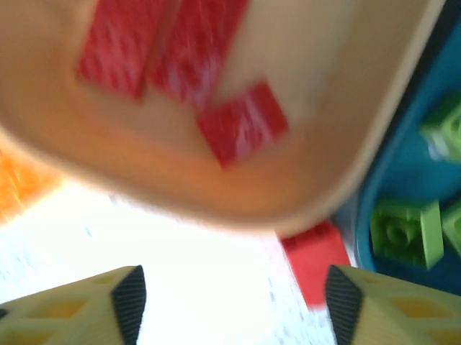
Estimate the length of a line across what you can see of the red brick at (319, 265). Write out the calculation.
Physical span ≈ 3.3 cm
Edge pixels: (295, 276), (347, 254)
Span in pixels = √((347 - 295)² + (276 - 254)²) = 56 px
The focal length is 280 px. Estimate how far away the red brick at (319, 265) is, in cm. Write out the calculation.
Distance = focal length × physical span / span in pixels = 280 × 3.3 / 56 = 16.5 cm
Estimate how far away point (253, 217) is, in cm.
11.8
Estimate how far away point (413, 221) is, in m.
0.154
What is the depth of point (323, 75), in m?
0.164
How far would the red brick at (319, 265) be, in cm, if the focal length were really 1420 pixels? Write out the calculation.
Distance = focal length × physical span / span in pixels = 1420 × 3.3 / 56 = 83.7 cm
